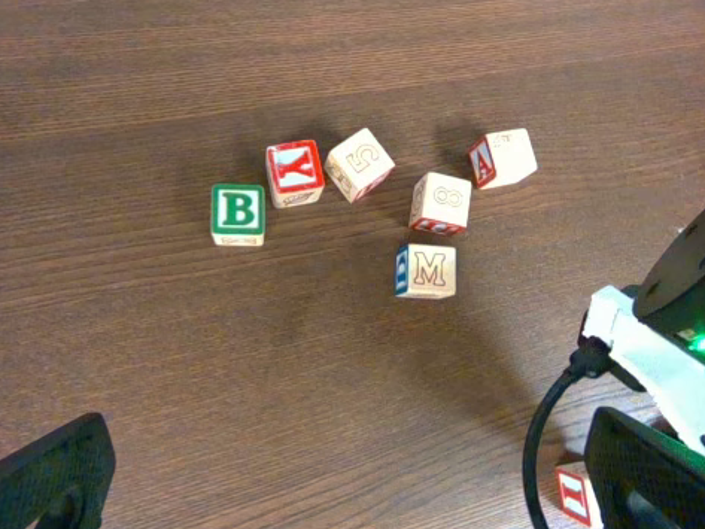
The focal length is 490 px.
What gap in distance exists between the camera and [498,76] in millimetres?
367

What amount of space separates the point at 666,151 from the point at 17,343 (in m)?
0.48

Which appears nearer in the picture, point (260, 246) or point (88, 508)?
point (88, 508)

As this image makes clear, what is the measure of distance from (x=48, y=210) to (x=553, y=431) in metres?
0.35

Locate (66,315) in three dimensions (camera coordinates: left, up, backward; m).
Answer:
(0.168, -0.030, -0.283)

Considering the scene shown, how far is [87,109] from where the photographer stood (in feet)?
1.00

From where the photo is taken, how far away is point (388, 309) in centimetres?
31.9

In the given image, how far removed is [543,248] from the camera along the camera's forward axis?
13.71 inches

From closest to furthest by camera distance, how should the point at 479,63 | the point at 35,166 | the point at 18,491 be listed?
the point at 18,491 < the point at 35,166 < the point at 479,63

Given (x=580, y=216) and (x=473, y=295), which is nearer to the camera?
(x=473, y=295)

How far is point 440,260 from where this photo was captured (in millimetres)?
298

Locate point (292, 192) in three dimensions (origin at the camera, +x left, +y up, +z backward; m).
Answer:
(0.036, 0.043, -0.291)

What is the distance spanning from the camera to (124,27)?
320mm

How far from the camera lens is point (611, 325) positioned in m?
0.23

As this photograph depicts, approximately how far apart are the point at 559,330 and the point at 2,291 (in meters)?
0.36

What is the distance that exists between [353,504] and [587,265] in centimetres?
23.3

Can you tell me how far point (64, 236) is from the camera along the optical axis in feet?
0.95

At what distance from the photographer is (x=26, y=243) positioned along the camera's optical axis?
28.6cm

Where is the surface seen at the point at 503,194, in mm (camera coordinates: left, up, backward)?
(-109, 51, -350)

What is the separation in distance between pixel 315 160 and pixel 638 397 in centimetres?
28.1

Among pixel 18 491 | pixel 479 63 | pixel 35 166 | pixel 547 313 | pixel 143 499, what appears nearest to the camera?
pixel 18 491

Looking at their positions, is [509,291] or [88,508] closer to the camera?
[88,508]

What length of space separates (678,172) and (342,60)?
0.28 m
